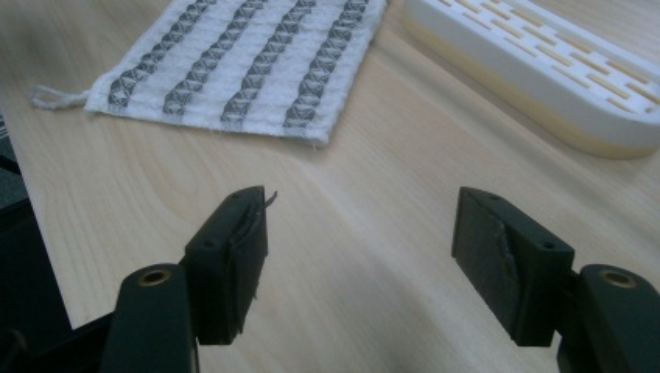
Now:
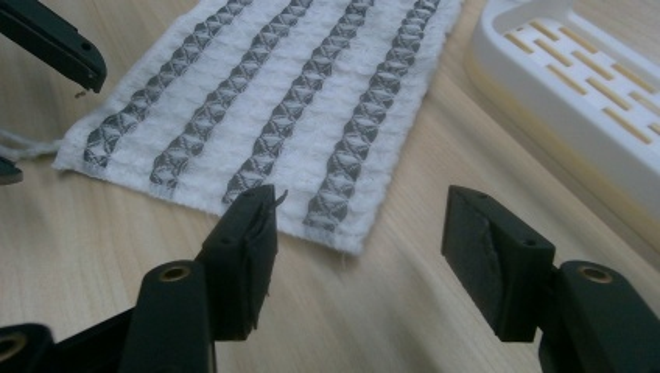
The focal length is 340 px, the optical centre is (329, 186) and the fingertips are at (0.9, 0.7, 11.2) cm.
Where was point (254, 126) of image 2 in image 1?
[241, 70]
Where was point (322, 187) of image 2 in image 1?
[295, 102]
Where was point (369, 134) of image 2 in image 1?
[329, 68]
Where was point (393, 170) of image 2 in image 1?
[348, 89]
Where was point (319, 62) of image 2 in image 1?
[288, 24]
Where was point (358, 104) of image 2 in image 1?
[320, 49]
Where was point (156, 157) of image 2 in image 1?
[166, 95]
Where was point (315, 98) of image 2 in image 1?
[286, 48]
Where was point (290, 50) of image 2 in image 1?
[264, 18]
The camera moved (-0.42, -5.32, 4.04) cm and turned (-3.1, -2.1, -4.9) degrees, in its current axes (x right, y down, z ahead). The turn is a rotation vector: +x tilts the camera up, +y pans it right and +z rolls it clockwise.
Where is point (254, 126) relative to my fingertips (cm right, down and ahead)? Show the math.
In image 1: (241, 70)
Lens distortion: small
Without the rotation = (241, 70) rotated by (3.1, 2.1, 4.9) degrees = (264, 43)
Parallax in y = 43 − 126 = -83 px
Pixels from centre = 43 − 186 = -143 px
Depth = (focal length × move down − pixels from centre × move ahead) / parallax = (340 × (-5.32) − (-143) × 4.04) / (-83) = (-1808.8 − (-577.72)) / (-83) = -1231.08 / (-83) = 14.8 cm
Right of the camera = (x − centre x) × depth / focal length = (254 − 329) × 14.8 / 340 = -3.3 cm
Down from the camera = (y − centre y) × depth / focal length = (126 − 186) × 14.8 / 340 = -2.6 cm
From the fingertips = (right, down, depth) − fingertips = (-3.3, -2.6, 14.8) − (0.9, 0.7, 11.2) = (-4.2, -3.3, 3.6) cm
Is that point where the fingertips would close? no
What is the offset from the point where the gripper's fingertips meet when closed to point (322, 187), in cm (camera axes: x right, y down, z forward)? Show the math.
In image 1: (295, 102)
Lens distortion: small
Without the rotation = (295, 102) rotated by (3.1, 2.1, 4.9) degrees = (315, 80)
Parallax in y = 80 − 187 = -107 px
Pixels from centre = 80 − 186 = -106 px
Depth = (focal length × move down − pixels from centre × move ahead) / parallax = (340 × (-5.32) − (-106) × 4.04) / (-107) = (-1808.8 − (-428.24)) / (-107) = -1380.56 / (-107) = 12.9 cm
Right of the camera = (x − centre x) × depth / focal length = (322 − 329) × 12.9 / 340 = -0.3 cm
Down from the camera = (y − centre y) × depth / focal length = (187 − 186) × 12.9 / 340 = 0.0 cm
From the fingertips = (right, down, depth) − fingertips = (-0.3, 0.0, 12.9) − (0.9, 0.7, 11.2) = (-1.2, -0.7, 1.7) cm
Is that point where the fingertips would close? no
